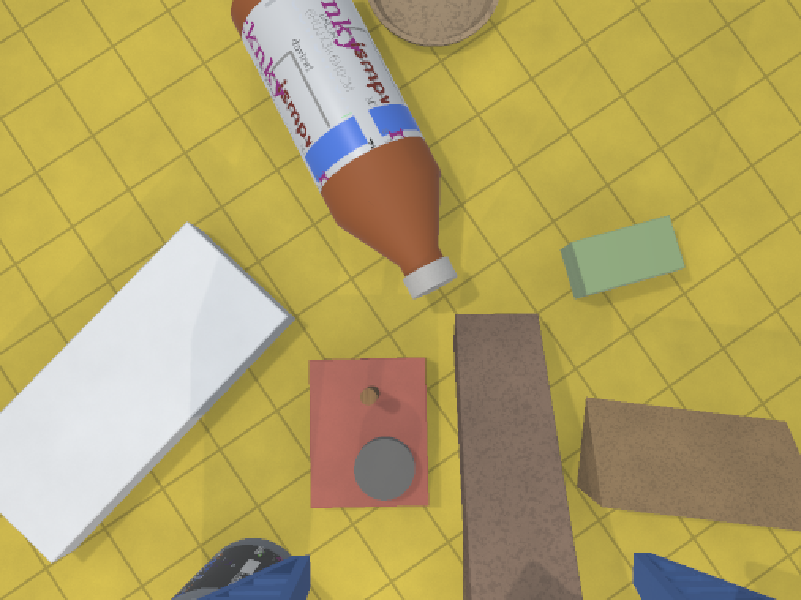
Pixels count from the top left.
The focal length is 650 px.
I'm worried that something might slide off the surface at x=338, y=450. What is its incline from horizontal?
About 0 degrees.
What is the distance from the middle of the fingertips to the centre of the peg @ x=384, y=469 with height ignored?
About 3.6 cm.
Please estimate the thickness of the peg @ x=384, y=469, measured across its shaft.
About 3.6 cm.
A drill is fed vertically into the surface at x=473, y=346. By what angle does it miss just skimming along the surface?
About 55 degrees.
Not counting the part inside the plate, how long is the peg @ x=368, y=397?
About 3.3 cm.
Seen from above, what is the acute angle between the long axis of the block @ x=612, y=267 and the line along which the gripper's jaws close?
About 15 degrees.
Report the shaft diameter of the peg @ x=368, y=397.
About 0.9 cm.
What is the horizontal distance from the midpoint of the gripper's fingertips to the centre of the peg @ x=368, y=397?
About 4.5 cm.
